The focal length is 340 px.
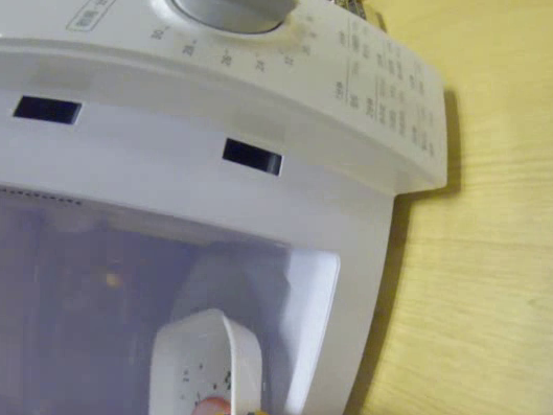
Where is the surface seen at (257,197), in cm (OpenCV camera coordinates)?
(-0.7, -0.5, 12.7)

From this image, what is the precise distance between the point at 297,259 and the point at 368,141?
0.075 metres

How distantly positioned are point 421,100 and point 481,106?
4.5 cm

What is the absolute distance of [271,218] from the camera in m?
0.130

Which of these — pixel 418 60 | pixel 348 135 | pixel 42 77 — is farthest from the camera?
pixel 418 60

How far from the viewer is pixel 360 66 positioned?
0.119 m

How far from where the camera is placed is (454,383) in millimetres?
112

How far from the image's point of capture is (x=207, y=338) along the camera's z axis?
191mm

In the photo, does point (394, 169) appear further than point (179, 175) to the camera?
Yes

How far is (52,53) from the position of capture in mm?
72

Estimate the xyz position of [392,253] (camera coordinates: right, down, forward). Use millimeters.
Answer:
(64, 26, 175)

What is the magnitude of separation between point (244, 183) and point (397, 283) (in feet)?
0.327

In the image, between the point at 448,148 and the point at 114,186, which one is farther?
the point at 448,148

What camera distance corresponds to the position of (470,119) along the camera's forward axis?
15.2 centimetres

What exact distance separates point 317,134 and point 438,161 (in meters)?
0.060

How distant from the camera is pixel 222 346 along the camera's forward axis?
17.8cm

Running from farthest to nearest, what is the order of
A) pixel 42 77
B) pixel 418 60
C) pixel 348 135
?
pixel 418 60 → pixel 348 135 → pixel 42 77

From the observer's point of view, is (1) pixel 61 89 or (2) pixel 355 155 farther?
(2) pixel 355 155

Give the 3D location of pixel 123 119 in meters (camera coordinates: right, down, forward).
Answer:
(-0.050, -0.037, 0.105)

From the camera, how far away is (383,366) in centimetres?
14.8

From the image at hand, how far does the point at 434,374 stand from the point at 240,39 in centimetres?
16.6

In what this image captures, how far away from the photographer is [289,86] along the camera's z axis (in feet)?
0.327
